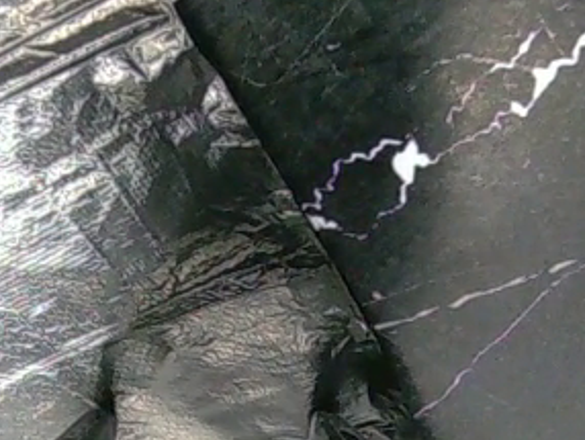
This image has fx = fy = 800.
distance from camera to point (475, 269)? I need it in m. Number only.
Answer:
0.128
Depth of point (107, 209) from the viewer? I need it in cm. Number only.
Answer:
12.2
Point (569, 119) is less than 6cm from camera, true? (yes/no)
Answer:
No
